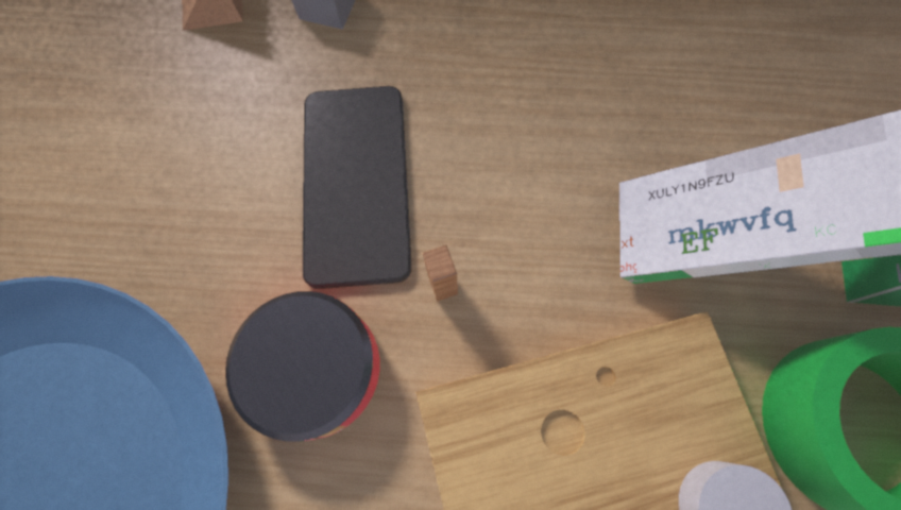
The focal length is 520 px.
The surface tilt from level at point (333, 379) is 0°.
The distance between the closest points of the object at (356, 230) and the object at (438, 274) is 0.01 m.
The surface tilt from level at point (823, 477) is 90°.
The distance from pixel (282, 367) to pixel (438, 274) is 0.10 m.
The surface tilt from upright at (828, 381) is 90°.
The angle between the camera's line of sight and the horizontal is 73°.
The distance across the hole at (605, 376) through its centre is 0.01 m.
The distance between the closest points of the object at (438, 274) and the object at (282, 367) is 0.05 m.
